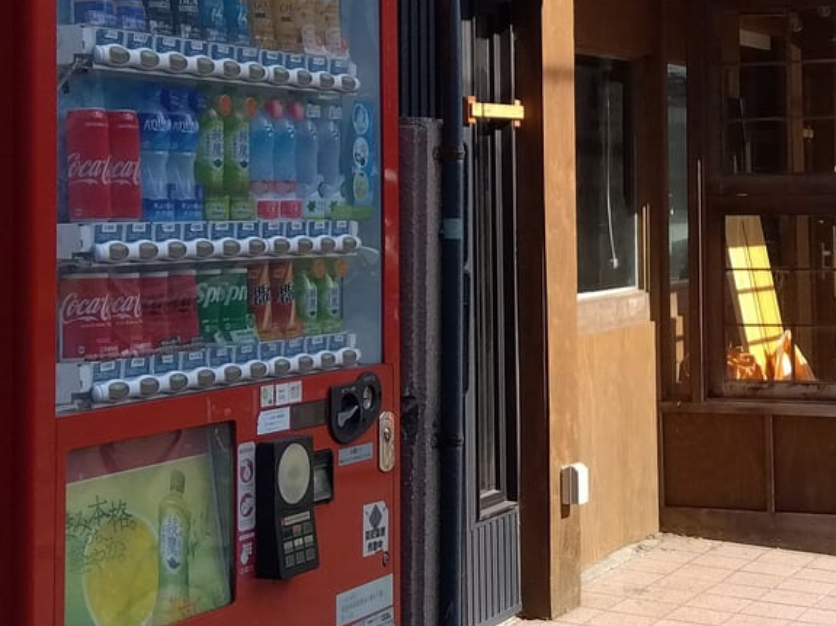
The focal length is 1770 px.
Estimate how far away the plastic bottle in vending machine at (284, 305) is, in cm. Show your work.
Endpoints: (284, 261), (287, 339)
True size ≈ 17.4 cm
Apparent size = √((287 - 284)² + (339 - 261)²) = 78 px
Distance = focal length · true size / apparent size = 1770 · 17.4 / 78 = 394.8 cm
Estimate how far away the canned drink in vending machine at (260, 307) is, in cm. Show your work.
Endpoints: (258, 264), (264, 341)
True size ≈ 16.9 cm
Apparent size = √((264 - 258)² + (341 - 264)²) = 77 px
Distance = focal length · true size / apparent size = 1770 · 16.9 / 77 = 388.5 cm
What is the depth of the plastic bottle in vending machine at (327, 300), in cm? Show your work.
Endpoints: (327, 258), (326, 333)
True size ≈ 17.5 cm
Apparent size = √((327 - 326)² + (333 - 258)²) = 75 px
Distance = focal length · true size / apparent size = 1770 · 17.5 / 75 = 413.0 cm
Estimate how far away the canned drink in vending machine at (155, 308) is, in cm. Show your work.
Endpoints: (155, 273), (159, 348)
True size ≈ 15.0 cm
Apparent size = √((159 - 155)² + (348 - 273)²) = 75 px
Distance = focal length · true size / apparent size = 1770 · 15.0 / 75 = 354.0 cm
